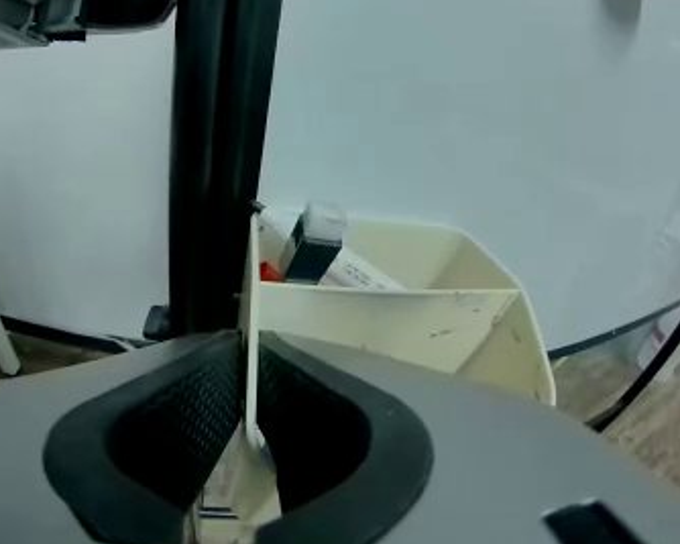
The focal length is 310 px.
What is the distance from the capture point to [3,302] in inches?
29.15

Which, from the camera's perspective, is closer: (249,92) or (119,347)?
(249,92)

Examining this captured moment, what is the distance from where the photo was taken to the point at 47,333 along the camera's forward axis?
2.813 ft

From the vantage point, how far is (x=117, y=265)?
748 mm

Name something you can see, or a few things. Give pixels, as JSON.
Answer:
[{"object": "cream tray", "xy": [424, 310]}]

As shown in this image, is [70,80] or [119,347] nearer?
[70,80]

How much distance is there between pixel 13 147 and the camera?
453 millimetres

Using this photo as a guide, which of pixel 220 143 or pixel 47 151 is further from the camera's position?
pixel 47 151

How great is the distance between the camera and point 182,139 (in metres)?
0.096

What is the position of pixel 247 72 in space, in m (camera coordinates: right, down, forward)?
(-0.031, -0.070, 0.090)

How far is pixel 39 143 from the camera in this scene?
0.473 m

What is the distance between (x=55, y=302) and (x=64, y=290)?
8.6cm

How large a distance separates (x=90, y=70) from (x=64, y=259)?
1.893 feet

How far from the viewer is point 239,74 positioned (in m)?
0.089

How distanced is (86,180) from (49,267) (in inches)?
14.62

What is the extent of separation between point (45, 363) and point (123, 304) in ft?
1.513

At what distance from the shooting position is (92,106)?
1.529 feet

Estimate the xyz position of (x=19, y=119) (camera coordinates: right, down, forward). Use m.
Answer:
(-0.761, -0.317, 0.417)
